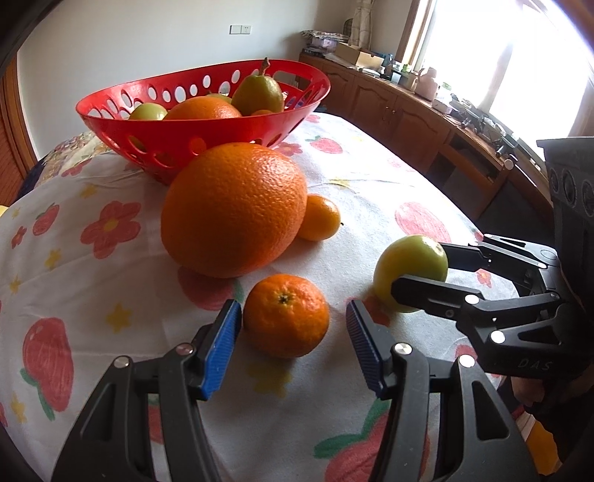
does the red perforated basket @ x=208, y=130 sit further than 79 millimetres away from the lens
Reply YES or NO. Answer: YES.
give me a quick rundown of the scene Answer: A table with a strawberry and flower print cloth has a red perforated basket of fruit on it, with several orange fruits and a greenish-yellow one outside the basket. Black gripper jaws reach in from the bottom around a small orange fruit, and another black gripper at the right is at the greenish one. Behind the table there's a cluttered wooden counter along a bright window.
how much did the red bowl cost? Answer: I can't tell what the red bowl cost from a photo.
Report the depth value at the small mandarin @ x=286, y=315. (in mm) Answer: Approximately 103 millimetres.
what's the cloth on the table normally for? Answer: It's normally used to cover and protect a table and make it look nicer.
